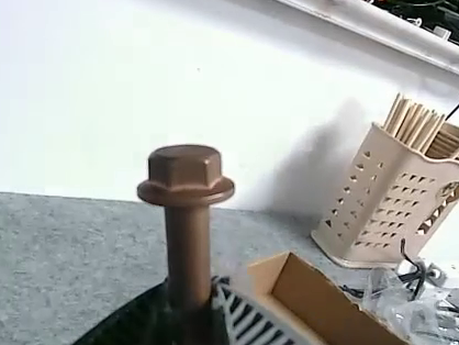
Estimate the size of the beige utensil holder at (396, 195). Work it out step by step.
Physical span ≈ 15.2 cm
Edges: (358, 266), (422, 155)
Span in pixels = √((422 − 358)² + (266 − 155)²) = 128 px
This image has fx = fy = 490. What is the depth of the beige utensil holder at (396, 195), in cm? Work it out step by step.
Distance = focal length × physical span ÷ span in pixels = 490 × 15.2 ÷ 128 = 58.2 cm
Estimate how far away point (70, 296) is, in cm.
36.9
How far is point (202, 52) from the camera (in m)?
0.47
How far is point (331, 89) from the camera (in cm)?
57.0
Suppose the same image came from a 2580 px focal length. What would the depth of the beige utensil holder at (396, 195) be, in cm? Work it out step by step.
Distance = focal length × physical span ÷ span in pixels = 2580 × 15.2 ÷ 128 = 306.4 cm
